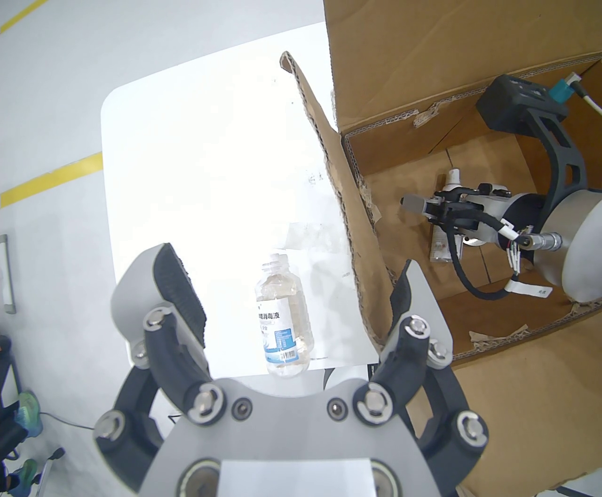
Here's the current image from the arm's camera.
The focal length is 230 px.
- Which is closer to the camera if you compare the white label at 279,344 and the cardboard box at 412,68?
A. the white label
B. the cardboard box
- B
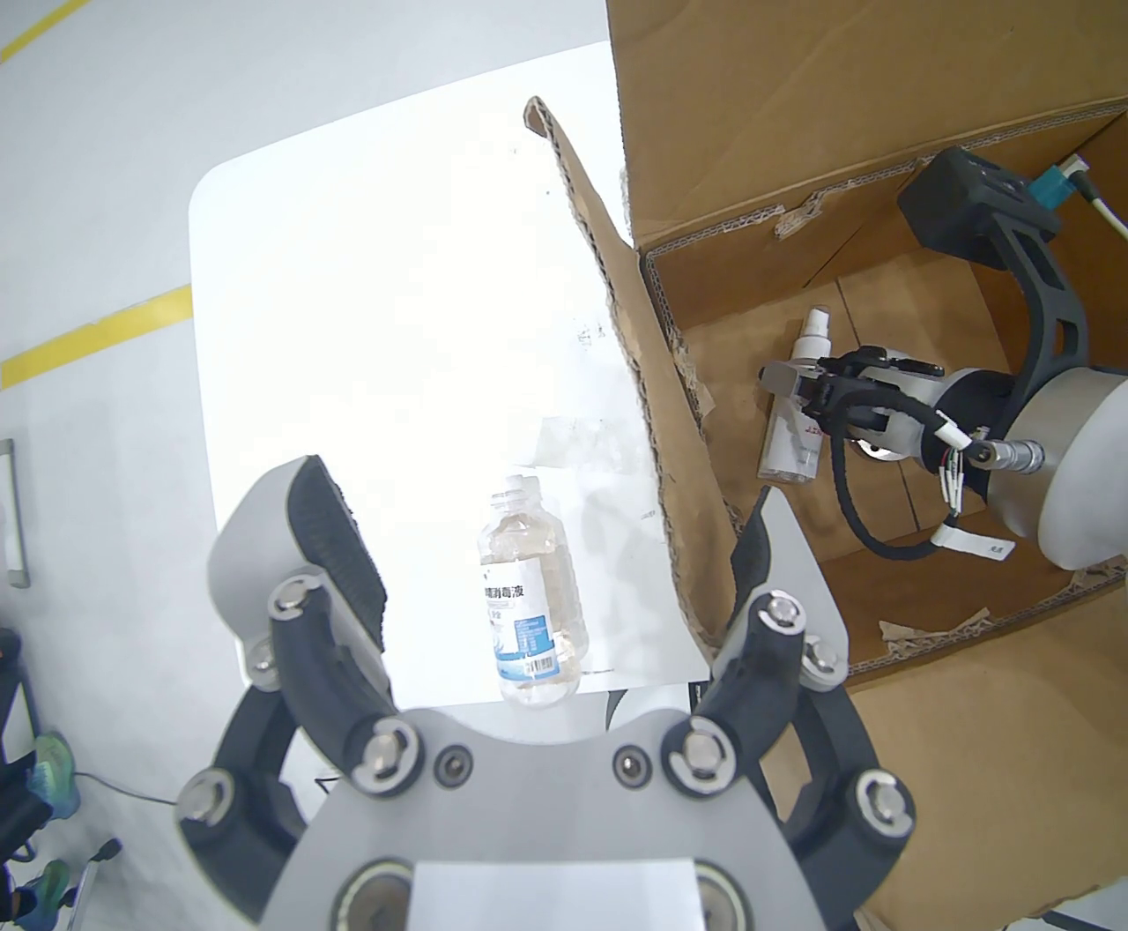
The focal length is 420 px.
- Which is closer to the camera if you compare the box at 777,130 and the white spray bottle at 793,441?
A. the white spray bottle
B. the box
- B
